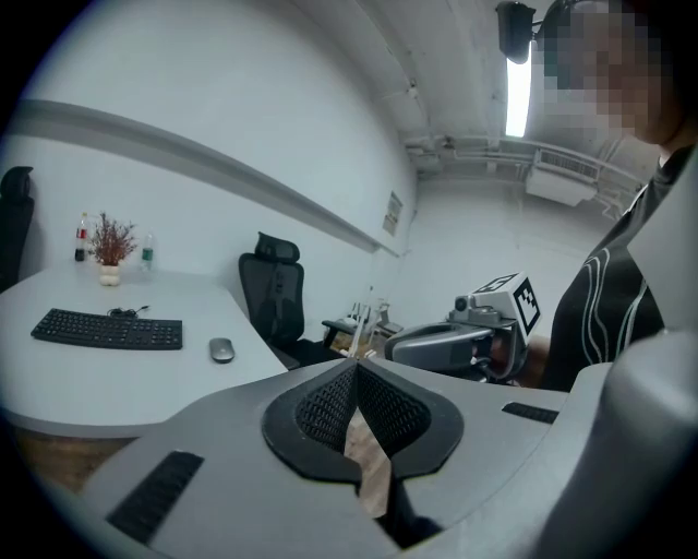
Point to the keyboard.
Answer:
[108,329]

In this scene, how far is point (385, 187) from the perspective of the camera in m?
1.90

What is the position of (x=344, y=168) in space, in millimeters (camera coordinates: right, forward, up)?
(-77, 1326, 1002)

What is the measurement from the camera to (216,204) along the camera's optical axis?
0.80 meters

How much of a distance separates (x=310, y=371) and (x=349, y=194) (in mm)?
1633

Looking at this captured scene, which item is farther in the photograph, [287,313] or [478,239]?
[478,239]

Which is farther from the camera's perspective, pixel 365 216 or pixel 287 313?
pixel 365 216

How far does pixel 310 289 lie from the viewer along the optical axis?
1631mm

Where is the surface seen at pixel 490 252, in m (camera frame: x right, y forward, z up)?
(2.006, 1.978, 0.388)

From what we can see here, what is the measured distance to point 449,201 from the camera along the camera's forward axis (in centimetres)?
239.6

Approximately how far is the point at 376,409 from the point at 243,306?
1.35 metres

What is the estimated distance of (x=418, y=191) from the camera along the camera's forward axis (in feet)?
8.95

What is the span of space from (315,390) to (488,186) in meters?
3.33

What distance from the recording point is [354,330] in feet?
3.60

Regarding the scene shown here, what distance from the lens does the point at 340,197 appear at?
1.40 meters

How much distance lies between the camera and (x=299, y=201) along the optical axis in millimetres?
1258

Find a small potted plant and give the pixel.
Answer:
[110,250]

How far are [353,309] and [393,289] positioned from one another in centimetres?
88.6

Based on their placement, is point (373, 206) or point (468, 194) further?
point (468, 194)
